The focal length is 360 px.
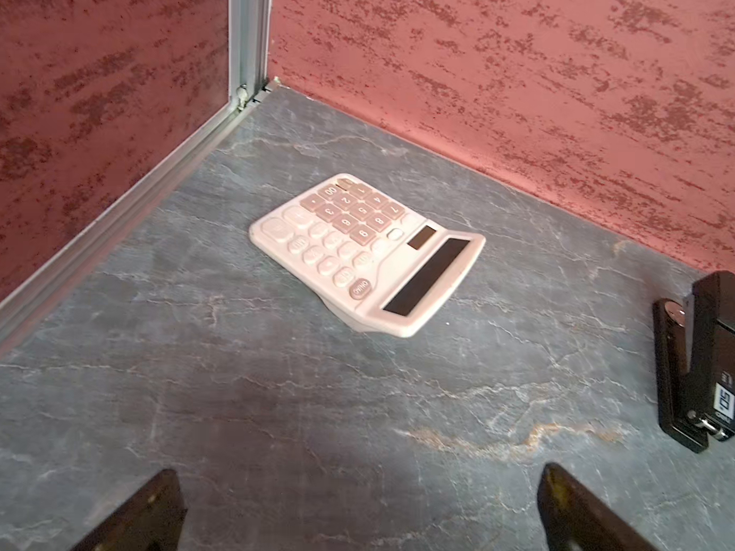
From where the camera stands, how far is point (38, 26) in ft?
0.66

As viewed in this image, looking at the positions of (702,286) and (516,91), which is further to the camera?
(516,91)

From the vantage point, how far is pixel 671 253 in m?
0.47

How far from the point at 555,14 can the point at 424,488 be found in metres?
0.39

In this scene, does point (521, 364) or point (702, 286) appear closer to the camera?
point (521, 364)

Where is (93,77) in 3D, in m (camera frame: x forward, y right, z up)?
(0.246, -0.191, 0.129)

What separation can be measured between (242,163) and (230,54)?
175 millimetres

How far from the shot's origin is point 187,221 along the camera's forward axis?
260mm

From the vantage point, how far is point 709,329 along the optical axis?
29.3cm

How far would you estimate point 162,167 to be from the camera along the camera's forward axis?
1.133ft

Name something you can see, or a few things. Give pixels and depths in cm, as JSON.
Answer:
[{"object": "pink calculator", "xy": [366, 252], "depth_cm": 26.0}, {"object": "black stapler", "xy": [701, 362], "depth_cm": 28.2}]

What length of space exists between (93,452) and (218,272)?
0.12m

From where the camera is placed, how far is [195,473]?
0.17 m

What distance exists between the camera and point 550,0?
1.099 ft

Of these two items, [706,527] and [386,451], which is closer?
[386,451]

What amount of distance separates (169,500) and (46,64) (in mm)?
256

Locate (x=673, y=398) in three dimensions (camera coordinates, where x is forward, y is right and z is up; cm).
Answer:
(28.6, 24.0, -9.1)

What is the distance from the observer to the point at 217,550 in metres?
0.16
